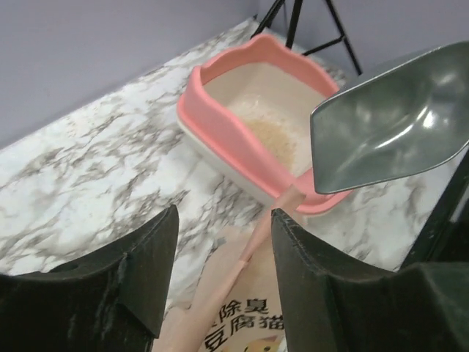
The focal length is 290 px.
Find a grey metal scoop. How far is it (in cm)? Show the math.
Location: (396, 122)
Endpoints: (380, 66), (406, 176)
Span in the image = √((406 − 380)² + (176 − 66)²) = 113 px
Real span ≈ 7.2 cm
Depth = focal length × real span / span in the image = 290 × 7.2 / 113 = 18.5 cm
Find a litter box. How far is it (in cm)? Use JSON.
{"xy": [246, 104], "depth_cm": 68.4}
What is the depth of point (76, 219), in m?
0.51
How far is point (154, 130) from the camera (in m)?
0.63
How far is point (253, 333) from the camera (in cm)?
29.1
